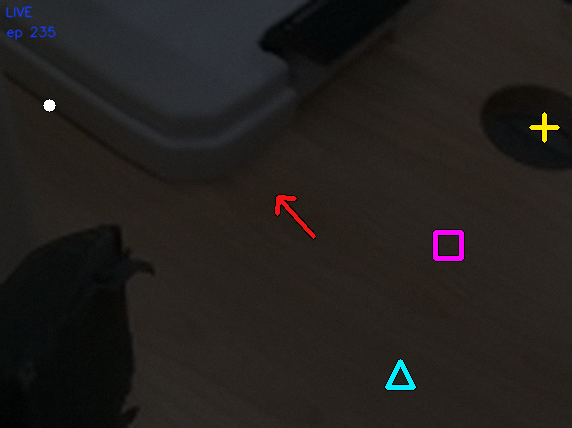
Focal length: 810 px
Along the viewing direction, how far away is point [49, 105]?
Depth: 31.6 cm.

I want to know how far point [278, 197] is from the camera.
29.5 cm, roughly.

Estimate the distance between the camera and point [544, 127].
Point [544, 127] sits about 32.8 cm away.

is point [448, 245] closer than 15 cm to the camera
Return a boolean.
False

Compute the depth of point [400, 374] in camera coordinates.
About 25.3 cm from the camera.

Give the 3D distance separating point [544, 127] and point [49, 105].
Around 19.9 cm.

